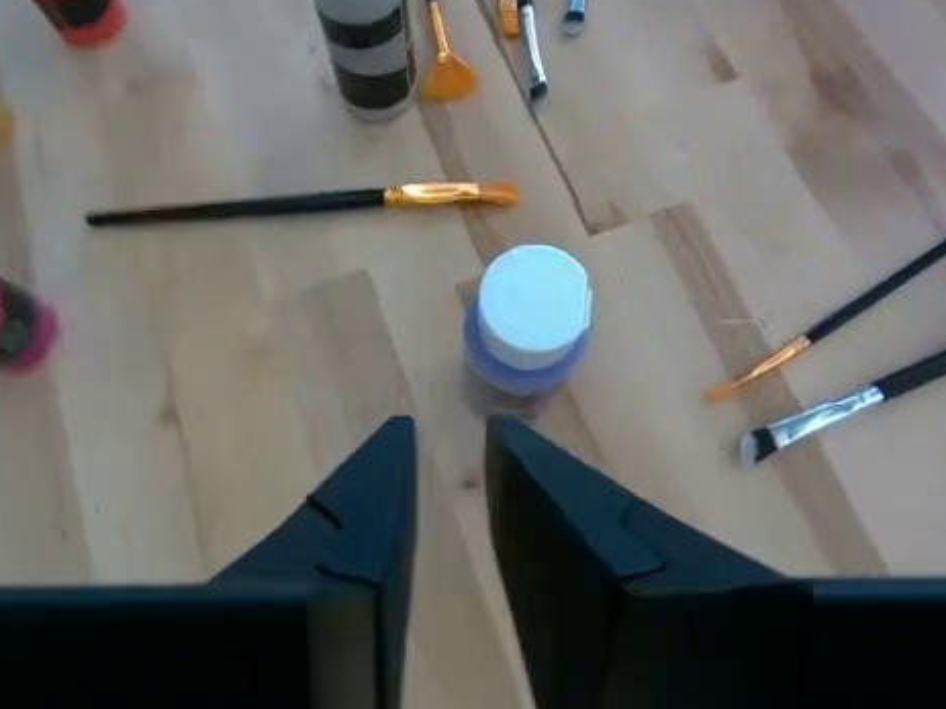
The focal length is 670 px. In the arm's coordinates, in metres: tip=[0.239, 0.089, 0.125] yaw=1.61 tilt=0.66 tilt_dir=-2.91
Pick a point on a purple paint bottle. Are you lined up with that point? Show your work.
Purple paint bottle: pixel (530, 323)
Where the gripper would land, going straight down: (486, 494)
Gap right in the picture ≈ 0.014 m
Gap up in the picture ≈ 0.033 m
Picture right, in the arm's axes = (cos(yaw), sin(yaw)) = (cos(1.61), sin(1.61)) = (-0.039, 0.999)
Picture up, in the arm's axes = (-sin(yaw), cos(yaw)) = (-0.999, -0.039)
Move = gap right × picture right + gap up × picture up = 0.014 × (-0.039, 0.999) + 0.033 × (-0.999, -0.039) = (-0.034, 0.013) m
New position = tip + move = (0.239, 0.089) + (-0.034, 0.013) = (0.205, 0.102) m
Distance to move = √((-0.034)² + 0.013²) = 0.036 m
Lined up (within 0.02 m)? 0.036 ≥ 0.02, so no
